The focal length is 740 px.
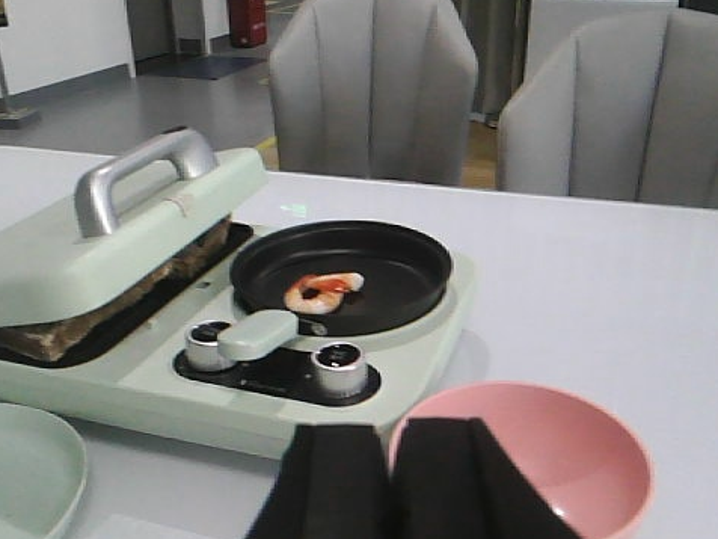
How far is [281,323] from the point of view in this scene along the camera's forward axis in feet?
1.436

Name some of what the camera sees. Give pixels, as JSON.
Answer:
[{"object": "pink bowl", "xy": [527, 458]}]

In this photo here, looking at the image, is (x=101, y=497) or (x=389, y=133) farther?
(x=389, y=133)

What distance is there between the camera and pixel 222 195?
56.1 centimetres

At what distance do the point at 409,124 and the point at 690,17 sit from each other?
2.326 ft

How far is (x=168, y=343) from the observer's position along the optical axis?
0.487 metres

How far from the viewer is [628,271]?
0.712 m

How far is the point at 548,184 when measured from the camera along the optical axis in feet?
4.219

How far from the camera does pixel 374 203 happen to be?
2.919 ft

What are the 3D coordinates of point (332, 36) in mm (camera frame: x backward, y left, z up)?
(-1769, 62, 550)

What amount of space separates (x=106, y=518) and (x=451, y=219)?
1.697 ft

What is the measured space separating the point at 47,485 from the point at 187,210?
19.5 centimetres

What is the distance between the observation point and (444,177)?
1783mm

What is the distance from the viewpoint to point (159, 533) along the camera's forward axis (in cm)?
41.8

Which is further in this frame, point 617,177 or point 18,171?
point 617,177

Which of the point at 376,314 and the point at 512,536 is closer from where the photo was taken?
the point at 512,536

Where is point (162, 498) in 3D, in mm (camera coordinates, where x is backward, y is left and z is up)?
(-442, 116, -136)

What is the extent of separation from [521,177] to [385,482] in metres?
1.217
